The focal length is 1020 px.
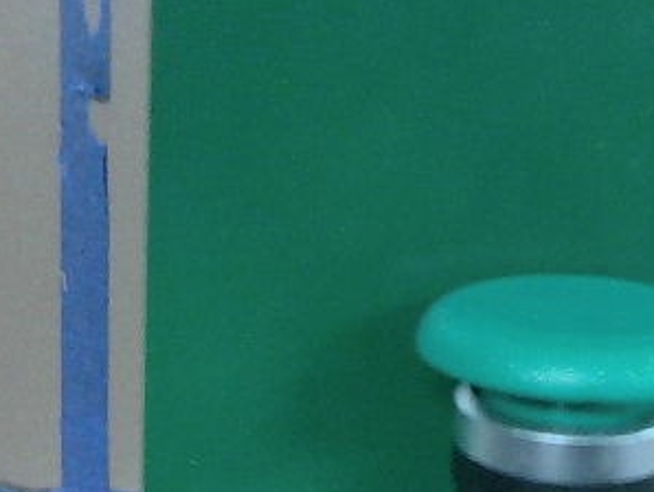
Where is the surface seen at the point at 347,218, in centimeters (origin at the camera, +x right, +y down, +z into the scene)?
(0.3, -0.4, 14.0)

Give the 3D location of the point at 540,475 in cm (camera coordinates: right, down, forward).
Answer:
(2.5, 2.7, 11.6)

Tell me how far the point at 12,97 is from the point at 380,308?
0.355ft

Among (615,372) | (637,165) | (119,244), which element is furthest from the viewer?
(119,244)

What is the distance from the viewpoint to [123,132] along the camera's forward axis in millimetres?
212

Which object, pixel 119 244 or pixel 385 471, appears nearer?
pixel 385 471

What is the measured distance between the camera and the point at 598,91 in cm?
13.4

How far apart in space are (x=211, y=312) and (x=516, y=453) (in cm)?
4.9

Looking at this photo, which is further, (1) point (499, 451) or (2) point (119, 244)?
(2) point (119, 244)

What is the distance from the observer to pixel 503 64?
0.136 meters

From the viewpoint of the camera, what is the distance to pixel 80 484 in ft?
0.738

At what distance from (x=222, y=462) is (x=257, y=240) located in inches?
1.28

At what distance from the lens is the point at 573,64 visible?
13.4 cm

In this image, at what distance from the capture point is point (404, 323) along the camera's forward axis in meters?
0.140

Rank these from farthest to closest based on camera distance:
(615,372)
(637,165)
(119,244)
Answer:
1. (119,244)
2. (637,165)
3. (615,372)

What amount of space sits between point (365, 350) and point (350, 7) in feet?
0.152

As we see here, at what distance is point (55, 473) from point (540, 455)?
0.139 metres

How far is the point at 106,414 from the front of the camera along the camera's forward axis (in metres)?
0.222

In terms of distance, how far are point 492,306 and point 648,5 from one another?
45mm

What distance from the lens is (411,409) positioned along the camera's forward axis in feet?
0.464

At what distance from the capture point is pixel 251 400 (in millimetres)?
145

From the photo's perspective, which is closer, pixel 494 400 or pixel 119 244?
pixel 494 400

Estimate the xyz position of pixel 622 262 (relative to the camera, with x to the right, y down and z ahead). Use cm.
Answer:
(4.0, 0.2, 13.6)
